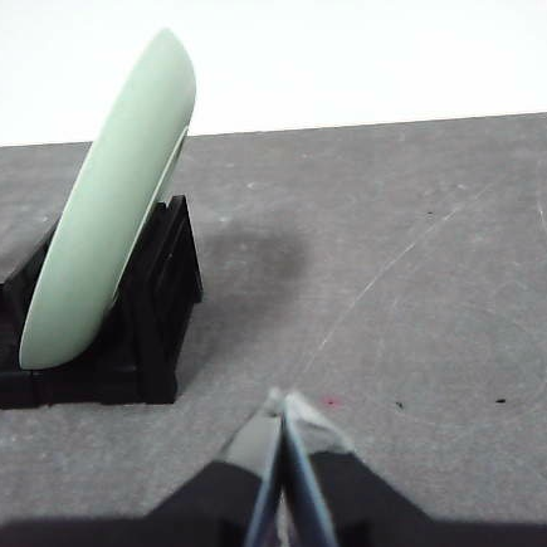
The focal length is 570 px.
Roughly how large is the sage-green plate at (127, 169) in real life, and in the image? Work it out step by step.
True span: about 16.7 cm
Edge pixels: (38, 367), (182, 46)
Span in the image = sqrt((182 - 38)^2 + (367 - 46)^2) = 352 px
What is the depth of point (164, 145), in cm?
25.4
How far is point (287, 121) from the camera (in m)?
0.723
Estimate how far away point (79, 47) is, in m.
0.688
